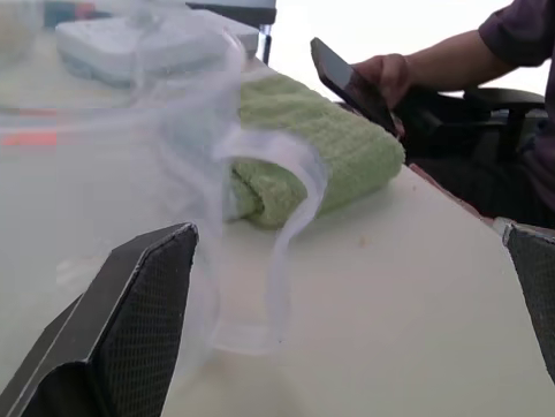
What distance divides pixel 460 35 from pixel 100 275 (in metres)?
0.888

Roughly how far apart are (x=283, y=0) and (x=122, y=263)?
3.129 feet

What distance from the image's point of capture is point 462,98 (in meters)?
0.825

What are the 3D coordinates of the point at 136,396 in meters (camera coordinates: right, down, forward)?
(-0.021, 0.028, 0.067)

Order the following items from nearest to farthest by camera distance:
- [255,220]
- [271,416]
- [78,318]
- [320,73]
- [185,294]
[78,318] → [185,294] → [271,416] → [255,220] → [320,73]

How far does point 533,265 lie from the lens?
89 mm

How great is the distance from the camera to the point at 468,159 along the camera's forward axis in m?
0.818

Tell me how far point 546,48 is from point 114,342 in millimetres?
829

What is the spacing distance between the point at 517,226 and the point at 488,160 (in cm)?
81.8

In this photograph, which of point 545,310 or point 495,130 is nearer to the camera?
point 545,310

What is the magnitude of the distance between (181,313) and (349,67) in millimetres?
701

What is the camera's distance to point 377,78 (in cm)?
80.0

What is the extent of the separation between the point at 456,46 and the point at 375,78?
0.528 feet

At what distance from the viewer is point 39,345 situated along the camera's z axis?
2.33 inches

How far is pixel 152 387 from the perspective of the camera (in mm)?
72

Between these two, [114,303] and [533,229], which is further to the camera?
[533,229]

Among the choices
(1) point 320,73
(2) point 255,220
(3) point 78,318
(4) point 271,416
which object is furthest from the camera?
(1) point 320,73

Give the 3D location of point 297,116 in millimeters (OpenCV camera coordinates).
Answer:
(14, -60, 298)

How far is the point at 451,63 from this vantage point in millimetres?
811

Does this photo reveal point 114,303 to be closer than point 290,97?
Yes

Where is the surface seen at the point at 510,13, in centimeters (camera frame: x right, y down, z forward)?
(38.0, -31.8, 73.0)

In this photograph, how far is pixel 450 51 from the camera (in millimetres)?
811

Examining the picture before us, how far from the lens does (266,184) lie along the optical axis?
227 millimetres
